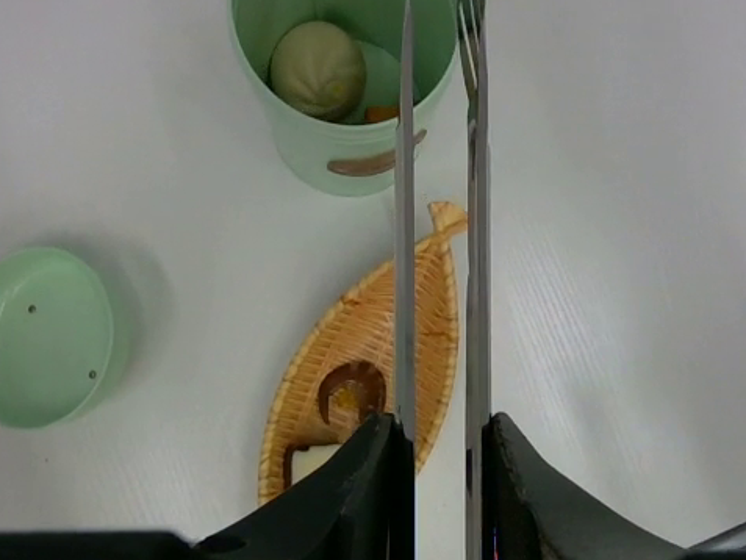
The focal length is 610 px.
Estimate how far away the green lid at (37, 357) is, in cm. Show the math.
Real size ≈ 11.1 cm
Edges: (32, 249), (41, 426)
Size in pixels = √((41 − 32)² + (426 − 249)²) = 177 px
Depth = focal length × real size ÷ size in pixels = 610 × 11.1 ÷ 177 = 38.3 cm
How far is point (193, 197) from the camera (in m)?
0.41
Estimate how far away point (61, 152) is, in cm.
39.9
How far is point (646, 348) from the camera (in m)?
0.46
